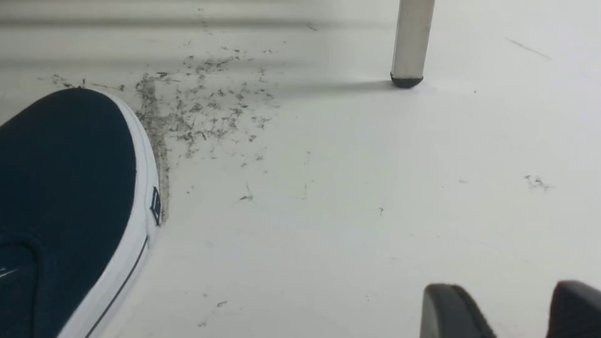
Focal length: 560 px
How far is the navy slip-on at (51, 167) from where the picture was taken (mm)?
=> About 249 mm.
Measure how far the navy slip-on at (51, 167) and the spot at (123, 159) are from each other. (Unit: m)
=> About 0.036 m.
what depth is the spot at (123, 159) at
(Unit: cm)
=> About 27.5 cm.
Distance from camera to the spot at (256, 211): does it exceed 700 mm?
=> No.
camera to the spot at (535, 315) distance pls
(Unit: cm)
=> About 25.4 cm.
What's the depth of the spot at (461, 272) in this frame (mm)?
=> About 272 mm.
